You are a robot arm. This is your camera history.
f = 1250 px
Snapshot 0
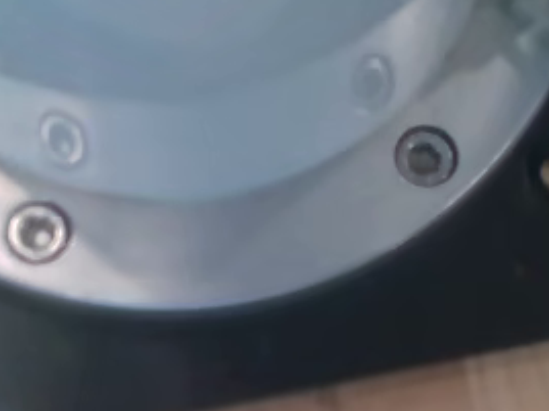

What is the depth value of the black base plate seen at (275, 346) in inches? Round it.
7 inches
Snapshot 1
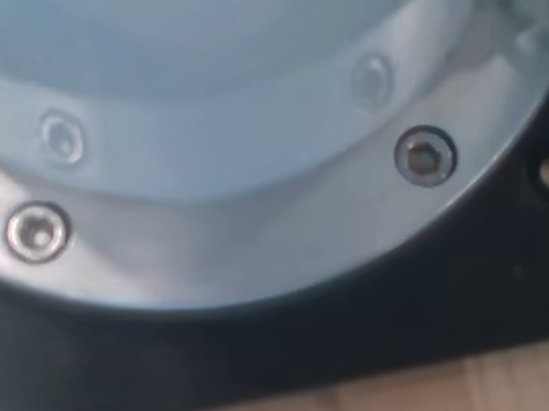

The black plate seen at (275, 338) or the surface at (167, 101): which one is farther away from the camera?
the black plate seen at (275, 338)
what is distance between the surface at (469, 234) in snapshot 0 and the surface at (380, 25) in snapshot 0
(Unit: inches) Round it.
3 inches
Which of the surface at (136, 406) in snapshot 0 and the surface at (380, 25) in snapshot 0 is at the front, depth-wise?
the surface at (380, 25) in snapshot 0
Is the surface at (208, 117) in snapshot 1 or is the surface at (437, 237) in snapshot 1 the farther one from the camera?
the surface at (437, 237) in snapshot 1
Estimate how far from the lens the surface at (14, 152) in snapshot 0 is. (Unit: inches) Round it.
5 inches
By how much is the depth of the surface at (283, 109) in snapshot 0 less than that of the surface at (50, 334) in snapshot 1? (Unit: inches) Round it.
2 inches
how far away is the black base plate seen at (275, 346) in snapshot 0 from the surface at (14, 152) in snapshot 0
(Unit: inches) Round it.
2 inches
